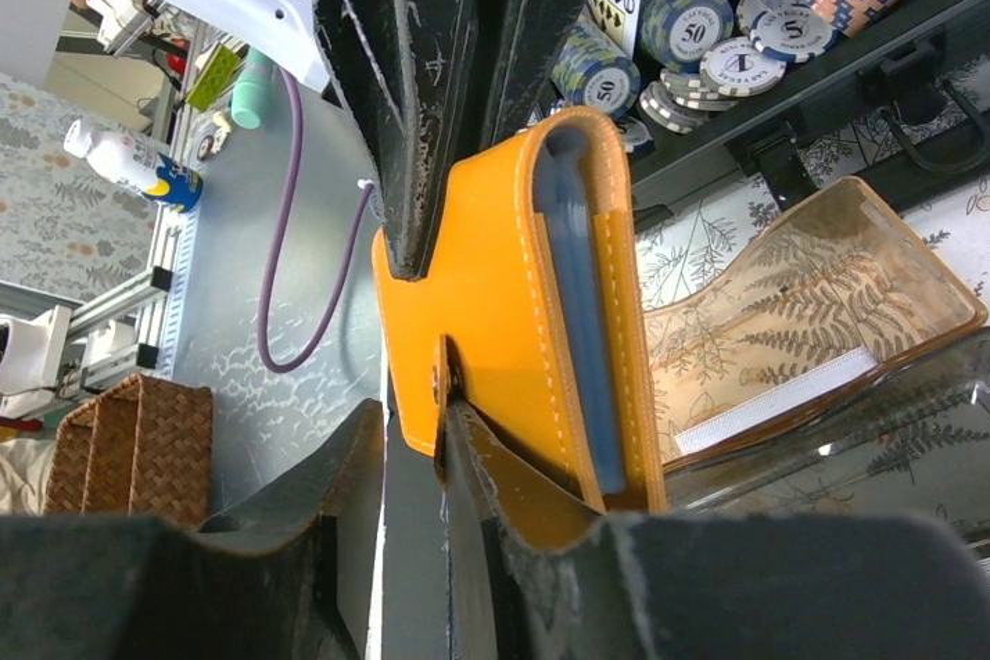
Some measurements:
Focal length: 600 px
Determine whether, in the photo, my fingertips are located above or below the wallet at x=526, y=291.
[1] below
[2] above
1
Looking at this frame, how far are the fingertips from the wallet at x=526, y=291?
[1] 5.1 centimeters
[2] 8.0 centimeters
1
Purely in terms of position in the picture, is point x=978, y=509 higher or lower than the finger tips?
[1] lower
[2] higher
1
